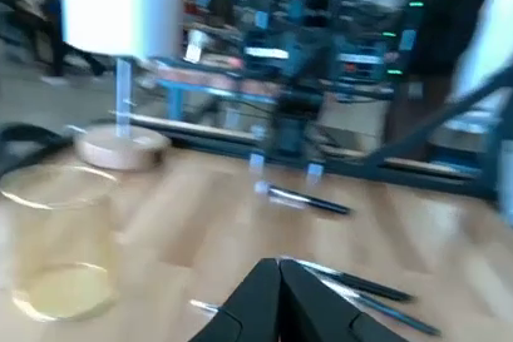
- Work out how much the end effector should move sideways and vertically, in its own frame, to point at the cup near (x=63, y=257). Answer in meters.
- 0.150 m left and 0.083 m down
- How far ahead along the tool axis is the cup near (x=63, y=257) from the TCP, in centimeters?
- 18.0 cm
